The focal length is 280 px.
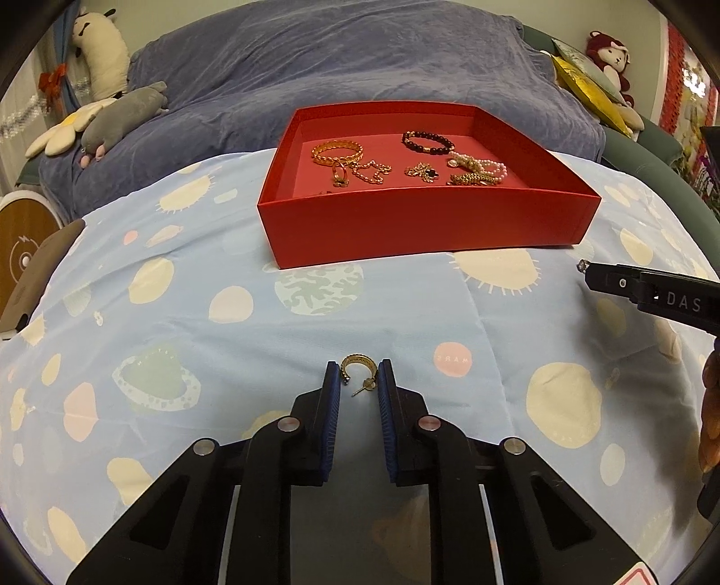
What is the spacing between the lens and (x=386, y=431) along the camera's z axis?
0.085 m

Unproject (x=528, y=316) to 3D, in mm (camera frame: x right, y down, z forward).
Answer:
(98, 8, 143)

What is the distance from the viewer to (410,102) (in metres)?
0.280

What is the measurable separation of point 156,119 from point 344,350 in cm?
119.6

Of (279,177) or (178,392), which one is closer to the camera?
(178,392)

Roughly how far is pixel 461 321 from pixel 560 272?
98 mm

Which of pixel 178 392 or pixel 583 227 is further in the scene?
pixel 583 227

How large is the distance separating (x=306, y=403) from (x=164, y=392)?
9.4 cm

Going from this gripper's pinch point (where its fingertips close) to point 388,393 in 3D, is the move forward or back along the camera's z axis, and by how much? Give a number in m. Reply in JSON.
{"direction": "back", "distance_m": 0.035}

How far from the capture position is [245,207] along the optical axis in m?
0.218

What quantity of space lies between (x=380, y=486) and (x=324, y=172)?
0.259 metres

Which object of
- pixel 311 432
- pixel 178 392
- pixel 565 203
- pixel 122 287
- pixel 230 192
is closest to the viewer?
pixel 311 432

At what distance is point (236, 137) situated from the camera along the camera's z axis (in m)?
0.606

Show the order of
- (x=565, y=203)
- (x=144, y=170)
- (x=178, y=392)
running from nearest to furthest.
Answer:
(x=178, y=392) < (x=565, y=203) < (x=144, y=170)

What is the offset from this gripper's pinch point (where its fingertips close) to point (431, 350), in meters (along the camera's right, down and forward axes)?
(0.035, -0.011, 0.003)

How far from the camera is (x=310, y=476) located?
6.0 cm

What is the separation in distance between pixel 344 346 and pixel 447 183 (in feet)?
0.578

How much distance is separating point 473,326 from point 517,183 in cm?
19.2

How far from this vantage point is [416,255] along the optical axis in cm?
17.3

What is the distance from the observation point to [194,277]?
0.168 metres

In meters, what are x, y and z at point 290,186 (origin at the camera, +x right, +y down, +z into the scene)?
(-0.061, -0.101, 0.221)

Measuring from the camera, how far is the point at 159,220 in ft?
0.727

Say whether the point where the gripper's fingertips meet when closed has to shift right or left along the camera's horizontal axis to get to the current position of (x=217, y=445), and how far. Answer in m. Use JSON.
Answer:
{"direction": "left", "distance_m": 0.038}

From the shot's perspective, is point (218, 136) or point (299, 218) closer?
point (299, 218)

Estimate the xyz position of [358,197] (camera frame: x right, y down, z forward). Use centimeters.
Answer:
(-0.1, -5.4, 13.6)

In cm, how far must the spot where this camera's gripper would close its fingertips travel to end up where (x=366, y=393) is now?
1.1

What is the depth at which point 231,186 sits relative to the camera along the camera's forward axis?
0.248 m
